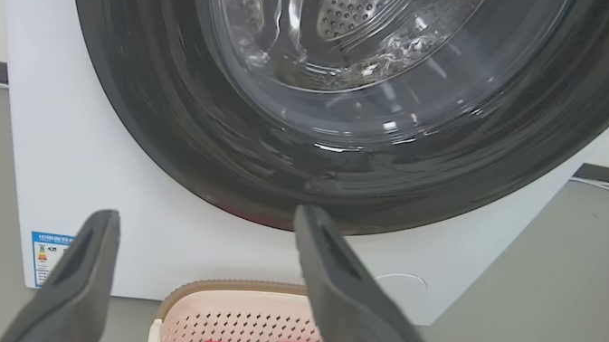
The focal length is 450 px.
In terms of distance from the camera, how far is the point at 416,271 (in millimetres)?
640

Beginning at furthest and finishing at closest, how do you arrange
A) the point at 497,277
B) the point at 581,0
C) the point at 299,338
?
the point at 497,277
the point at 299,338
the point at 581,0

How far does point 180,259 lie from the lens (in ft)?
1.799

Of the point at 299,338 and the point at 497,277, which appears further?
the point at 497,277

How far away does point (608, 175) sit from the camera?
1.359 m

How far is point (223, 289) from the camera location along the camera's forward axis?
1.653ft

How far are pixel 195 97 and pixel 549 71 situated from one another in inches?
12.31

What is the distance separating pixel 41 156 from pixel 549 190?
0.565 meters

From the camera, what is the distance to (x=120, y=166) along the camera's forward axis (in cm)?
43.7

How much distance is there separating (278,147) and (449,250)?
0.298m

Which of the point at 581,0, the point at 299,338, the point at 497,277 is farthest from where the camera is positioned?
the point at 497,277

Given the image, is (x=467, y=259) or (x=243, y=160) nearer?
(x=243, y=160)

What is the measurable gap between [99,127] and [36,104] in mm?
61

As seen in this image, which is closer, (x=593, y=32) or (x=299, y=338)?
(x=593, y=32)

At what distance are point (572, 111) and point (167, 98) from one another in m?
0.360

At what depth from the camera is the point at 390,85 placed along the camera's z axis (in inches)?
18.24

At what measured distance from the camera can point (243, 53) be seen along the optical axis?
0.397m

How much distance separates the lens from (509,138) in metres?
0.457

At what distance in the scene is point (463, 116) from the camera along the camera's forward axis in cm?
45.9

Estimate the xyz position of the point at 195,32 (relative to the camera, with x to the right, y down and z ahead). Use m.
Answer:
(-0.091, -0.117, 0.357)

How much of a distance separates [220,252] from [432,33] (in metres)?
0.342

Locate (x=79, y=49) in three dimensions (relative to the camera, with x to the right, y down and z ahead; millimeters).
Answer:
(-192, -105, 346)

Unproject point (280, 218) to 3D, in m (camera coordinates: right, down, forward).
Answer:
(-0.027, 0.050, 0.472)
